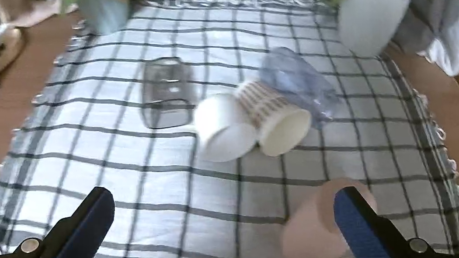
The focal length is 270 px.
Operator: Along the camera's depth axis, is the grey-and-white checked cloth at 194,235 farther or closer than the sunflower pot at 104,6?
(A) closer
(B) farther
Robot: (A) closer
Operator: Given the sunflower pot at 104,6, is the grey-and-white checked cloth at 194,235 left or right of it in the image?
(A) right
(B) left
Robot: (A) right
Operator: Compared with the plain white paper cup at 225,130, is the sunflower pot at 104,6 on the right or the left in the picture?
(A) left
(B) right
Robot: (A) left
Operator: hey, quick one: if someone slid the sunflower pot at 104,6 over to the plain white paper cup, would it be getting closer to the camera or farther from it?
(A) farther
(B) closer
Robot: (B) closer
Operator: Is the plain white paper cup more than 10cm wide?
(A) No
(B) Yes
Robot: (A) No
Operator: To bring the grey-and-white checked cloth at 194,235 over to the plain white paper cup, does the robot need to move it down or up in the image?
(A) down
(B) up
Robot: (B) up
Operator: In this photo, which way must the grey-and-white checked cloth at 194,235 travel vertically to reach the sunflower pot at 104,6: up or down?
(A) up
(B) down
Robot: (A) up
